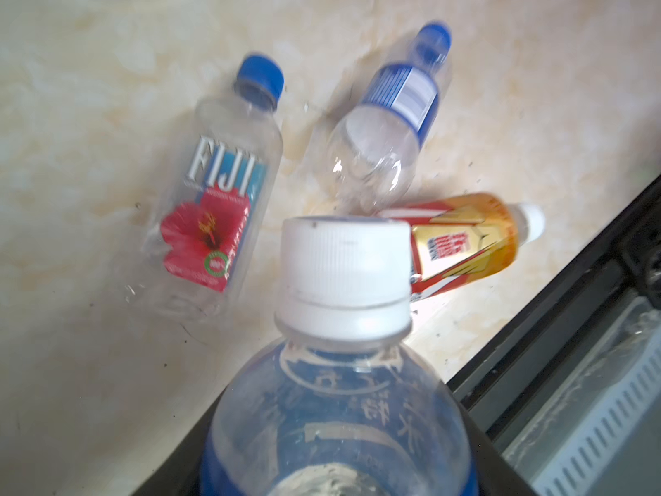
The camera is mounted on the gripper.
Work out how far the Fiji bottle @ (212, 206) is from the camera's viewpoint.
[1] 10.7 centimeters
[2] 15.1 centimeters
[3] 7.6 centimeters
2
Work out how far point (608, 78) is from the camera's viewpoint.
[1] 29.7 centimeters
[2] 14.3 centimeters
1
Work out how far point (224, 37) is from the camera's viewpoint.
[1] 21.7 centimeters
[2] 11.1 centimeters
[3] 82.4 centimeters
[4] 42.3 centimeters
1
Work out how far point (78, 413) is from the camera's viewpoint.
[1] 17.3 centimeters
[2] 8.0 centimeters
1
